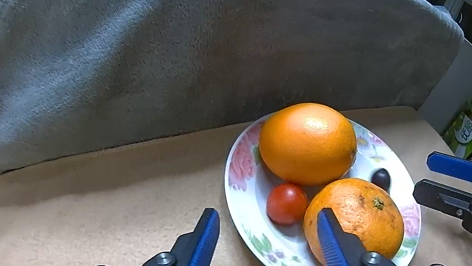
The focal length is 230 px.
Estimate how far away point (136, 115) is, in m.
0.147
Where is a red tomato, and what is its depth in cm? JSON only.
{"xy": [286, 203], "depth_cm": 16.1}
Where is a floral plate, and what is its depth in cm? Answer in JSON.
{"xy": [250, 235], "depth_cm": 14.1}
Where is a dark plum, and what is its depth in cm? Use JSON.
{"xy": [380, 178], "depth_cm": 18.9}
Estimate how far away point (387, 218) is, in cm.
12.7
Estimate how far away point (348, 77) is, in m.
0.235
